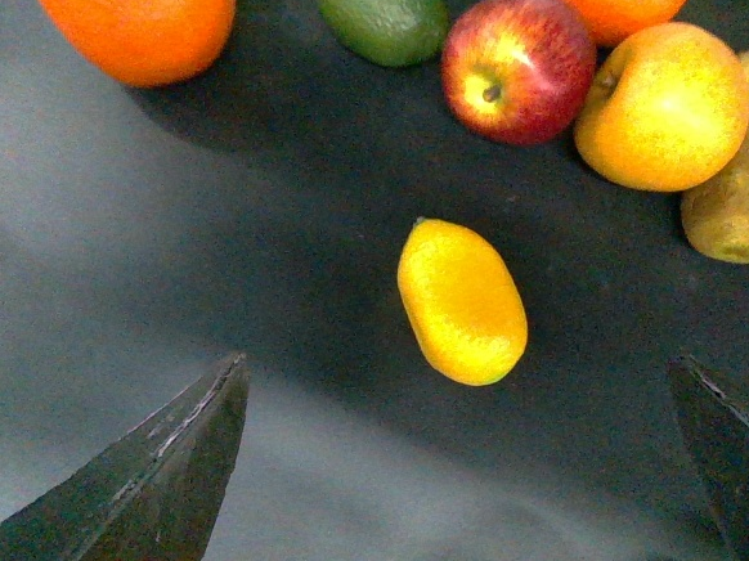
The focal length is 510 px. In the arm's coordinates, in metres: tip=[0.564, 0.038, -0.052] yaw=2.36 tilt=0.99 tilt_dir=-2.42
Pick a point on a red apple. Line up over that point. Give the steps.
Red apple: at (517, 66)
Where the gripper would land: (386, 453)
Error right in the image ≈ 0.049 m
Error up in the image ≈ 0.164 m
Image right, in the arm's axes = (cos(yaw), sin(yaw)) = (cos(2.36), sin(2.36)) = (-0.710, 0.704)
Image up, in the arm's axes = (-sin(yaw), cos(yaw)) = (-0.704, -0.710)
Move = error right × image right + error up × image up = 0.049 × (-0.710, 0.704) + 0.164 × (-0.704, -0.710) = (-0.150, -0.082) m
Target = tip + move = (0.564, 0.038) + (-0.150, -0.082) = (0.414, -0.044) m
Length of the move = √((-0.150)² + (-0.082)²) = 0.171 m
Lined up before moving (within 0.02 m)? 0.171 ≥ 0.02, so no
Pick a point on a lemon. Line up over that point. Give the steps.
Lemon: at (462, 305)
Where the gripper would land: (386, 453)
Error right in the image ≈ 0.025 m
Error up in the image ≈ 0.053 m
Image right, in the arm's axes = (cos(yaw), sin(yaw)) = (cos(2.36), sin(2.36)) = (-0.710, 0.704)
Image up, in the arm's axes = (-sin(yaw), cos(yaw)) = (-0.704, -0.710)
Move = error right × image right + error up × image up = 0.025 × (-0.710, 0.704) + 0.053 × (-0.704, -0.710) = (-0.055, -0.020) m
Target = tip + move = (0.564, 0.038) + (-0.055, -0.020) = (0.509, 0.018) m
Length of the move = √((-0.055)² + (-0.020)²) = 0.059 m
Lined up before moving (within 0.02 m)? 0.059 ≥ 0.02, so no
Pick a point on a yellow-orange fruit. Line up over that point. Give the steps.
Yellow-orange fruit: at (663, 103)
Where the gripper would land: (386, 453)
Error right in the image ≈ 0.112 m
Error up in the image ≈ 0.142 m
Image right, in the arm's axes = (cos(yaw), sin(yaw)) = (cos(2.36), sin(2.36)) = (-0.710, 0.704)
Image up, in the arm's axes = (-sin(yaw), cos(yaw)) = (-0.704, -0.710)
Move = error right × image right + error up × image up = 0.112 × (-0.710, 0.704) + 0.142 × (-0.704, -0.710) = (-0.179, -0.022) m
Target = tip + move = (0.564, 0.038) + (-0.179, -0.022) = (0.385, 0.016) m
Length of the move = √((-0.179)² + (-0.022)²) = 0.180 m
Lined up before moving (within 0.02 m)? 0.180 ≥ 0.02, so no
